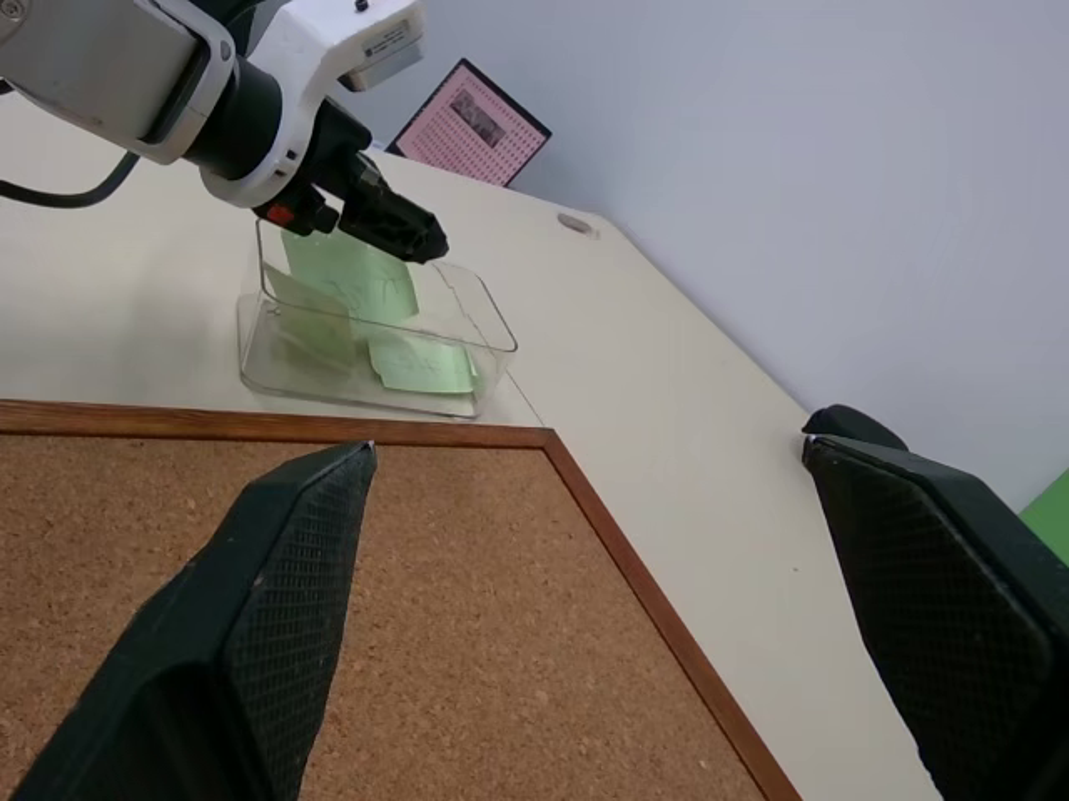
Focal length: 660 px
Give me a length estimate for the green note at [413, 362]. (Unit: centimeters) 6.0
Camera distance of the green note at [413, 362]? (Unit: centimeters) 37.3
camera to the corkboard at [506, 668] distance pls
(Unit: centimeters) 26.2
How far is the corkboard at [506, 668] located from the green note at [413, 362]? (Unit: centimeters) 17.8
